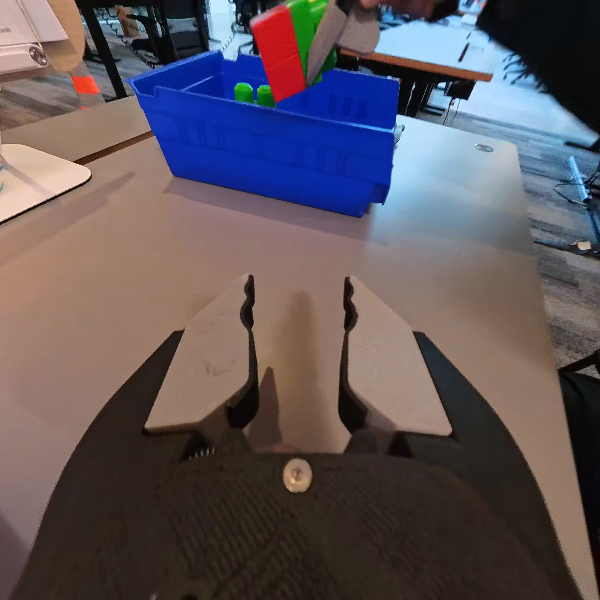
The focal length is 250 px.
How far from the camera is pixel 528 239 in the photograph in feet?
1.054

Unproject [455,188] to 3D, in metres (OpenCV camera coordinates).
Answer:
(0.241, -0.173, 0.391)

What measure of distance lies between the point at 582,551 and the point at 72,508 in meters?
0.244

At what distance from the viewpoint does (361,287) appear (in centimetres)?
11.9

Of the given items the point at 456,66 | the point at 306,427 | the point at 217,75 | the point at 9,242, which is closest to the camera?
the point at 306,427

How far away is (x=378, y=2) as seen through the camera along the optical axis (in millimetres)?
225

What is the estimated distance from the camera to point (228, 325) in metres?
0.095

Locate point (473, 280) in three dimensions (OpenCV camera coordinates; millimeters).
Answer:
(185, -21, 268)

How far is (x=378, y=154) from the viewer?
0.251 meters

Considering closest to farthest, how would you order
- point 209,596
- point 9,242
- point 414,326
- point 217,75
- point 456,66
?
point 209,596 → point 414,326 → point 9,242 → point 217,75 → point 456,66

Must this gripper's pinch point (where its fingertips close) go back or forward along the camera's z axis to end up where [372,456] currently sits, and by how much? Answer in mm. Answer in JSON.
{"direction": "back", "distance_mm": 100}

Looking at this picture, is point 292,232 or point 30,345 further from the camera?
point 292,232

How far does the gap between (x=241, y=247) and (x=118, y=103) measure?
0.488 m

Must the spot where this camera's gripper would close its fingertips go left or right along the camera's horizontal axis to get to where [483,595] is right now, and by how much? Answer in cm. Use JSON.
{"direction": "right", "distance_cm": 2.7}

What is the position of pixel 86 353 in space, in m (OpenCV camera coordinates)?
(-0.158, 0.040, 0.186)

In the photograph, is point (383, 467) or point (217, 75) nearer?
point (383, 467)

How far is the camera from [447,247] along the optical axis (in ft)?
0.982

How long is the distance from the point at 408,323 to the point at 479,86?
5.737 meters

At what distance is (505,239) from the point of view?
31.8 cm

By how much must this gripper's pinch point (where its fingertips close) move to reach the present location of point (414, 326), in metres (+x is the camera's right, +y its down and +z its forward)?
(0.103, 0.038, 0.073)

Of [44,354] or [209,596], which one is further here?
[44,354]

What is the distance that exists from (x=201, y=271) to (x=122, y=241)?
0.312 ft

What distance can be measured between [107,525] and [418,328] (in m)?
0.229

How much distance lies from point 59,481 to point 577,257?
7.775 feet

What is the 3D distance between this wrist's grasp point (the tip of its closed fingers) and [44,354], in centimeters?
19.7

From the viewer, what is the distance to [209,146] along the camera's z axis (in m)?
0.294

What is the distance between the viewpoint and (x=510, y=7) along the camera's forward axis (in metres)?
0.237
